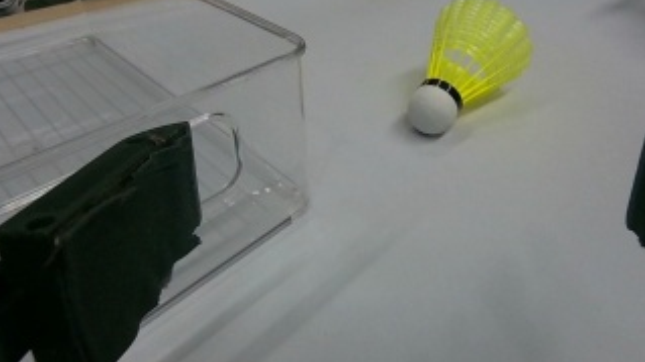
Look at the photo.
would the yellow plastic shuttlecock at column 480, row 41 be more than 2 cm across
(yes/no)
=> Yes
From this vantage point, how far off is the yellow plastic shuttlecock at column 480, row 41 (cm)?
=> About 25 cm
